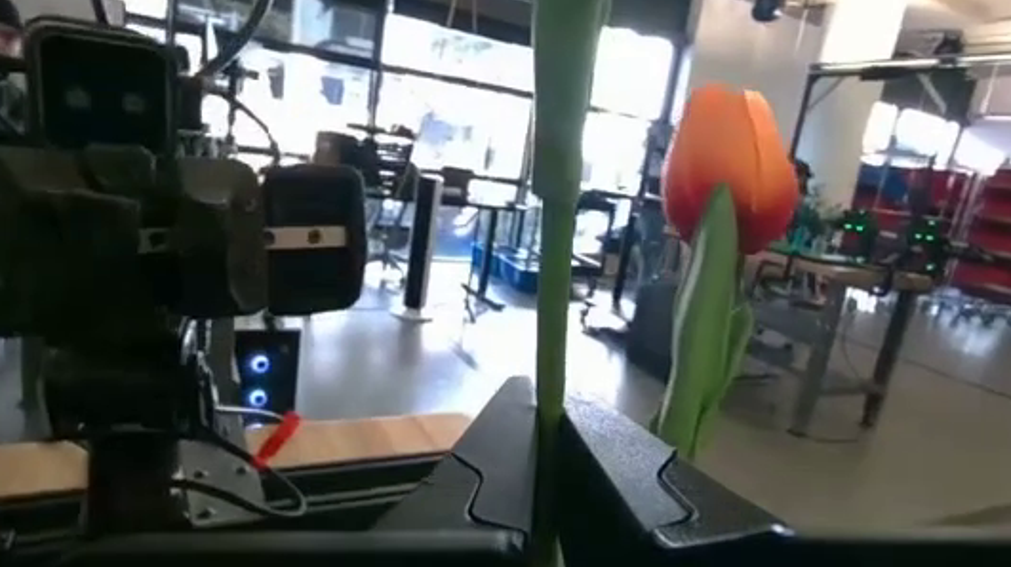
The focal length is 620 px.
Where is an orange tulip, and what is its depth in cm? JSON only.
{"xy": [732, 153], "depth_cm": 14.3}
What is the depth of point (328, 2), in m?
4.15
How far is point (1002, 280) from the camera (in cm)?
472.8
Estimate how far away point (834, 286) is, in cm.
283.9
